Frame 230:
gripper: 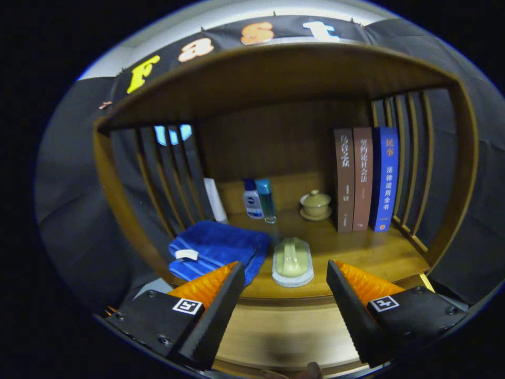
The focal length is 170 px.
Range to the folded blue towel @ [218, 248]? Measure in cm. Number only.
31.2

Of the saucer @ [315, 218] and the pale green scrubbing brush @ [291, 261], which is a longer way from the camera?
saucer

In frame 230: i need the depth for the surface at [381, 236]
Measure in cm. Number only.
29.0

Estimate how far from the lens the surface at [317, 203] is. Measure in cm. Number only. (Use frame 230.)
41.1

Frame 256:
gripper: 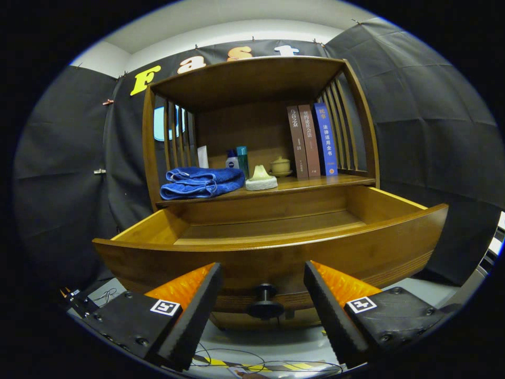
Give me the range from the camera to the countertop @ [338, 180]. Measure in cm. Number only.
36.6

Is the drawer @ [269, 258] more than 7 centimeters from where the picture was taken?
yes

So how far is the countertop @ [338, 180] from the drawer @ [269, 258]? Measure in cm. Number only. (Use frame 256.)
30.2

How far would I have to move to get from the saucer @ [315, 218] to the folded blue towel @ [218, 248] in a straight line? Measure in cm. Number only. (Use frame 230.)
26.1

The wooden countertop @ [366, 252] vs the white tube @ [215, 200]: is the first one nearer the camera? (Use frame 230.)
yes

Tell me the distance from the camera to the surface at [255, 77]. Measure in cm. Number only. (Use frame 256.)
39.6

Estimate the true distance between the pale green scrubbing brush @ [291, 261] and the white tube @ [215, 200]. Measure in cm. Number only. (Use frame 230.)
30.8

